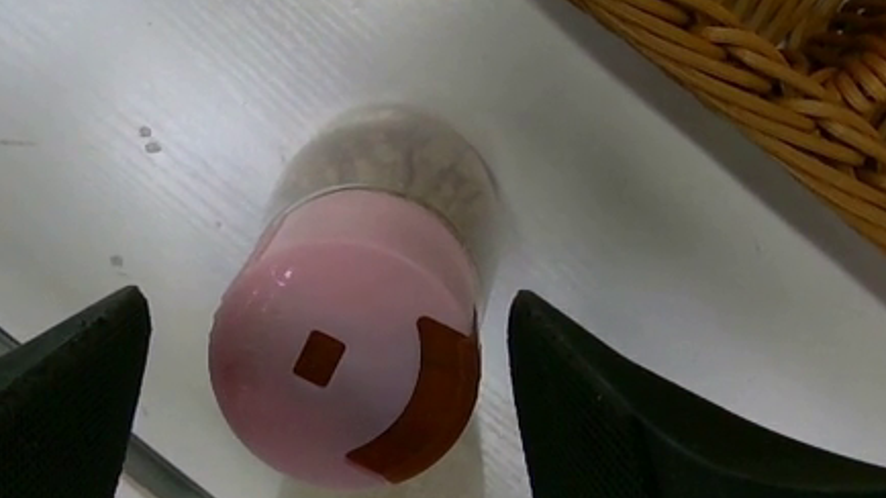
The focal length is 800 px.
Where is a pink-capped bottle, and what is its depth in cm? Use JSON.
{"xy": [346, 331], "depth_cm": 13.2}
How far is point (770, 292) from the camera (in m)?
0.228
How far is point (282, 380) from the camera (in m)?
0.136
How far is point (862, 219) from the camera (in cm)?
16.2
